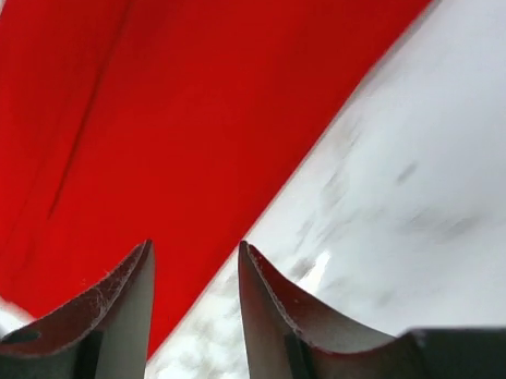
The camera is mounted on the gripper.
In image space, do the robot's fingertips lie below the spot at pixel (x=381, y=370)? no
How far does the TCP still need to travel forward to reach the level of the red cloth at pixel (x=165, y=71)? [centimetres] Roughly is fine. 16 cm
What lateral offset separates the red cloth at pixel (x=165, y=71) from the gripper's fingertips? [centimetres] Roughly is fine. left: 2 cm
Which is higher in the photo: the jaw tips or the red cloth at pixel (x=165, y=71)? the red cloth at pixel (x=165, y=71)
